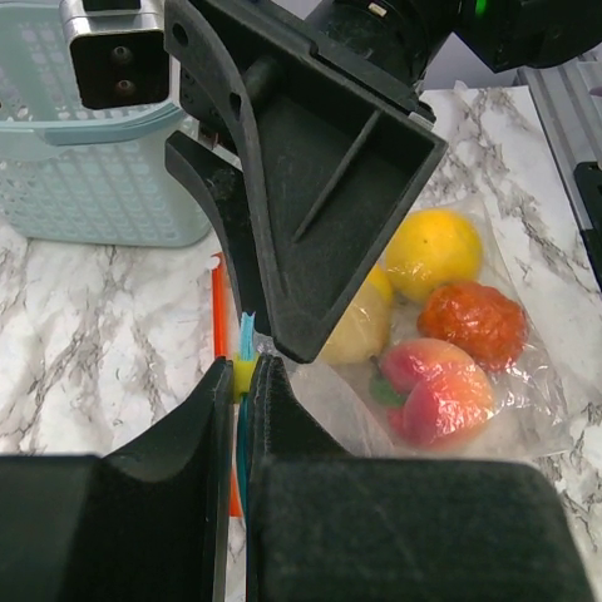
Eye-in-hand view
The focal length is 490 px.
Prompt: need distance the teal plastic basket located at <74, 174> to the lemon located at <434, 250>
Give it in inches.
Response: ~12.2 inches.

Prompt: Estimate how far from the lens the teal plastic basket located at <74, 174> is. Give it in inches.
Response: ~16.6 inches.

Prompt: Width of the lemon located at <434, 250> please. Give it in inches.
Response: ~3.1 inches.

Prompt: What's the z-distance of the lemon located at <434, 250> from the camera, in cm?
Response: ~39.1 centimeters.

